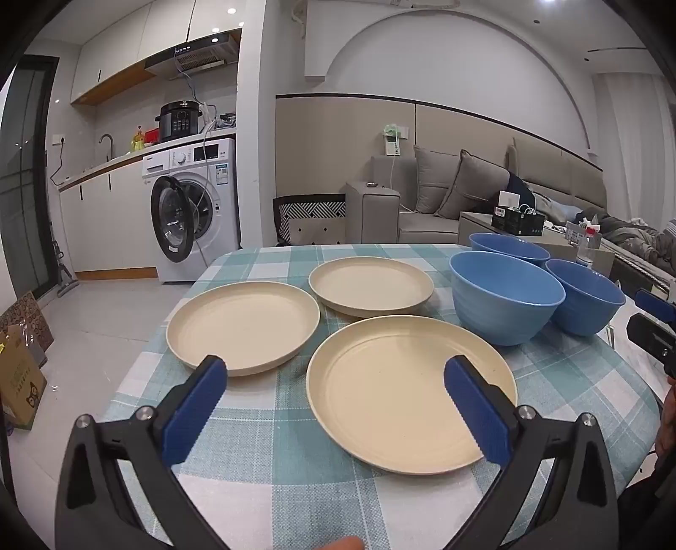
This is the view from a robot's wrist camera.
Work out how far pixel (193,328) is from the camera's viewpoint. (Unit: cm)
Maybe 30.4 cm.
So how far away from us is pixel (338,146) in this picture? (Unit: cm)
Approximately 170.6 cm.
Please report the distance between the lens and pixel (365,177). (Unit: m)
Approximately 1.807 m.
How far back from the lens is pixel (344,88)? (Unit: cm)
It's 154.3 cm away.
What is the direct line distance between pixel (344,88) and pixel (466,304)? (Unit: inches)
Roughly 76.5 in.
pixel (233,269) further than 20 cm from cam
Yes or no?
Yes.
